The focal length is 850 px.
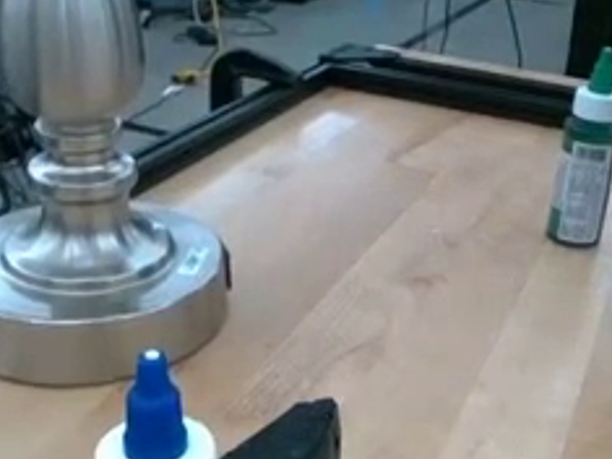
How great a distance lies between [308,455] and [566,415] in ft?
1.012

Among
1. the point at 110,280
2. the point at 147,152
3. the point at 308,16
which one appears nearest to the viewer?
the point at 110,280

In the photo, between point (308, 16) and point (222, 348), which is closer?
point (222, 348)

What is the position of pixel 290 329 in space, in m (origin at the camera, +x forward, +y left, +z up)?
(0.428, 0.007, -0.051)

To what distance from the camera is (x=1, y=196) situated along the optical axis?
2.460m

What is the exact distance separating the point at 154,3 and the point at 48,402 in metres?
4.733

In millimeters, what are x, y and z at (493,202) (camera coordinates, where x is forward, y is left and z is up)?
(578, -132, 19)

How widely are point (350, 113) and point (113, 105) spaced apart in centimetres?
38.6

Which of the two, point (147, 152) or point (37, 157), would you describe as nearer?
point (37, 157)

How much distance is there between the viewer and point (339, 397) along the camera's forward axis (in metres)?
0.376

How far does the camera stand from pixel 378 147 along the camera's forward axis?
2.190 ft

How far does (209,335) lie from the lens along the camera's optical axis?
410mm

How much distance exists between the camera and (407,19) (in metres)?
4.767

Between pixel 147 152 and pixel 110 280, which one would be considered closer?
pixel 110 280

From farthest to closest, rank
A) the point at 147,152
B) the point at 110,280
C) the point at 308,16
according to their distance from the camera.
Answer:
the point at 308,16
the point at 147,152
the point at 110,280

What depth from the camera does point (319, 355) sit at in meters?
0.406

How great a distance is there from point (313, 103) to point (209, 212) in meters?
0.249

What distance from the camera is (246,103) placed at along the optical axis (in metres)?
0.702

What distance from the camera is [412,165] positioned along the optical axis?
0.635 m

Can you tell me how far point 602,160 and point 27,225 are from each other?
318 mm

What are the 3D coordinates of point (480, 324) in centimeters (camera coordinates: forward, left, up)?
(43.3, -9.2, -5.0)

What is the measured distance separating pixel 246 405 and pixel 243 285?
10.4cm

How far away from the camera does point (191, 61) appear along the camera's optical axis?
4.052 meters
